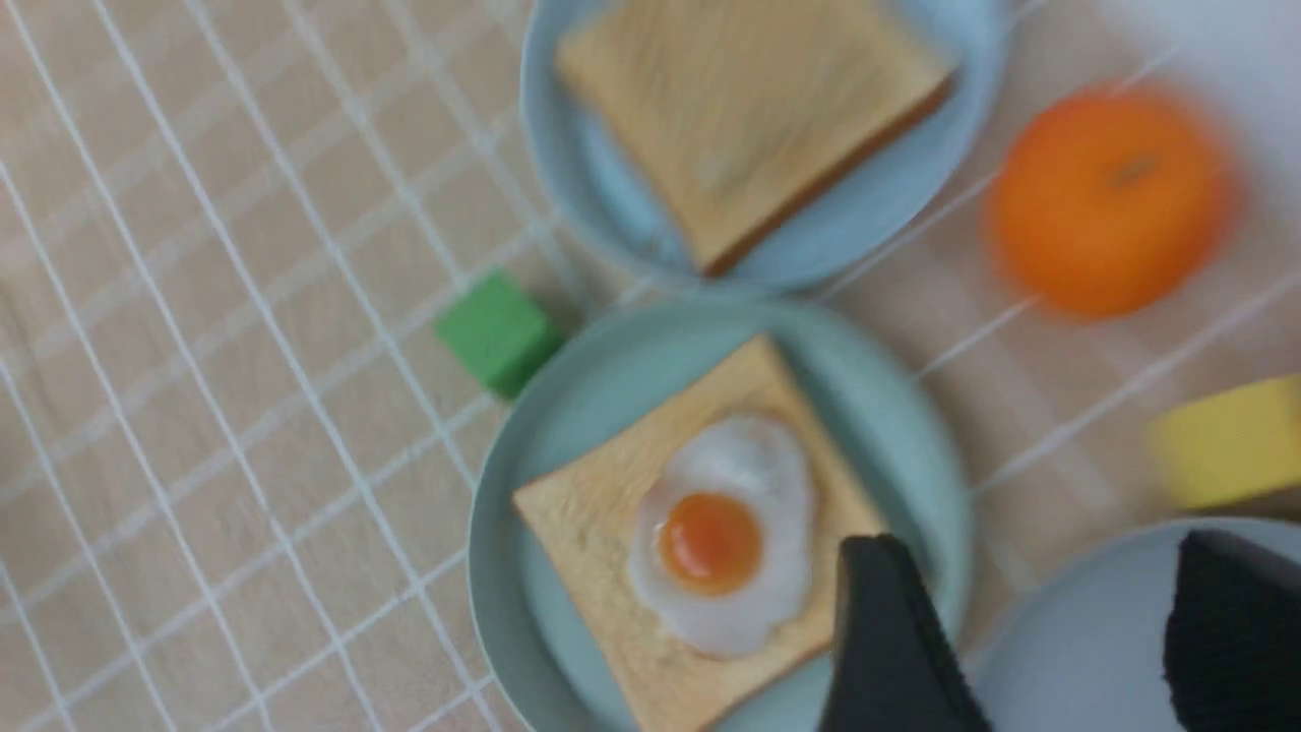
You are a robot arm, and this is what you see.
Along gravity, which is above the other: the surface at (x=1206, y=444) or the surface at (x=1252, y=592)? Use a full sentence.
The one that's higher is the surface at (x=1252, y=592).

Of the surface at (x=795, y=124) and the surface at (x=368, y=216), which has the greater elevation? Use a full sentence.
Of the surface at (x=795, y=124) and the surface at (x=368, y=216), the surface at (x=795, y=124) is higher.

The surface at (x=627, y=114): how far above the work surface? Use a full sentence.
Measured up from the work surface, the surface at (x=627, y=114) is at 31 millimetres.

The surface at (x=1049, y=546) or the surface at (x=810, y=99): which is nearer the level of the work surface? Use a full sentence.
Of the surface at (x=1049, y=546) and the surface at (x=810, y=99), the surface at (x=1049, y=546) is lower.

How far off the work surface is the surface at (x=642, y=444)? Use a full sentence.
Relative to the work surface, the height of the surface at (x=642, y=444) is 17 millimetres.

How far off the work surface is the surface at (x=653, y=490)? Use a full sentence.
Relative to the work surface, the height of the surface at (x=653, y=490) is 18 millimetres.

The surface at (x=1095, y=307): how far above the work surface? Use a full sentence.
The surface at (x=1095, y=307) is 30 millimetres above the work surface.

